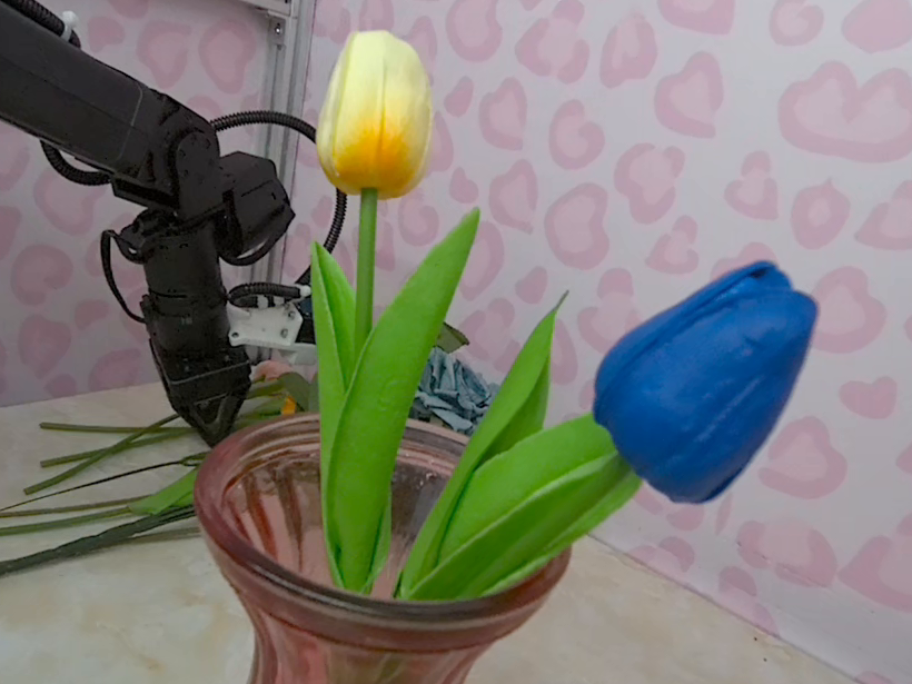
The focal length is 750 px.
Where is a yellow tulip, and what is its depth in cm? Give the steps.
Position in the image: (378, 108)
Edges: (365, 191), (390, 34)
Size in the image = sqrt((390 - 365)^2 + (191 - 34)^2) = 159 px
Real size ≈ 4.3 cm
Depth = focal length * real size / size in the image = 750 * 4.3 / 159 = 20.3 cm
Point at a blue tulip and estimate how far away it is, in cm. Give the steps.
Position in the image: (697, 377)
Edges: (626, 460), (796, 290)
Size in the image = sqrt((796 - 626)^2 + (460 - 290)^2) = 240 px
Real size ≈ 4.1 cm
Depth = focal length * real size / size in the image = 750 * 4.1 / 240 = 12.8 cm
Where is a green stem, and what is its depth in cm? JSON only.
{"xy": [364, 316], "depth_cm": 21.4}
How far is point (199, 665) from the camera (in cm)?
43.0
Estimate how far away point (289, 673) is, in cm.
18.2
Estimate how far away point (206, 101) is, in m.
0.826
